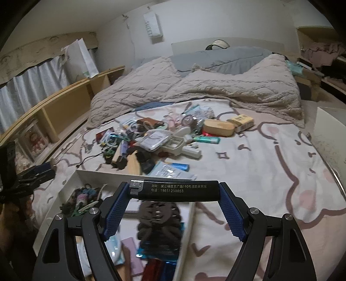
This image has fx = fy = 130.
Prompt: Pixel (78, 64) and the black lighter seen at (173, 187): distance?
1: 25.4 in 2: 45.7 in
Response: 2

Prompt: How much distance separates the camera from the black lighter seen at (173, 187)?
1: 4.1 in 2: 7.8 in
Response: 1

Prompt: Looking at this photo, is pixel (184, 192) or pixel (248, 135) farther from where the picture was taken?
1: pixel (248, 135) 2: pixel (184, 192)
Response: 1

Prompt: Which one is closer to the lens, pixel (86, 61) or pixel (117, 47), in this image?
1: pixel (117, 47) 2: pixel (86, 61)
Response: 2

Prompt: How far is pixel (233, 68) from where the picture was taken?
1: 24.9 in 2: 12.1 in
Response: 1

